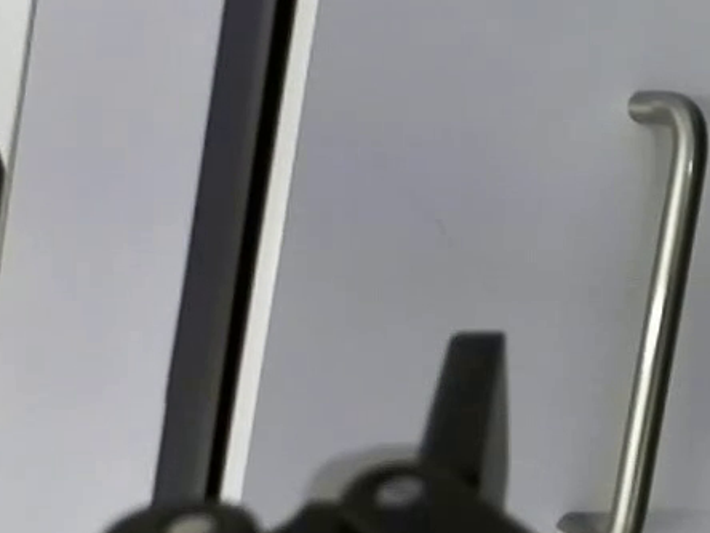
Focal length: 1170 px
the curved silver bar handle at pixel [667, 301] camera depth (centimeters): 24.2
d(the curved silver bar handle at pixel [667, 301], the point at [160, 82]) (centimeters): 11.9
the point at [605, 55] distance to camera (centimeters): 26.5
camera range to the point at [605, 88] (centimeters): 26.6
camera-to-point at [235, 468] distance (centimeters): 25.7
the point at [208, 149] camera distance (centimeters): 27.2
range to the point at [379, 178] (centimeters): 25.4
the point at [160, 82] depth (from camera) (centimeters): 26.8
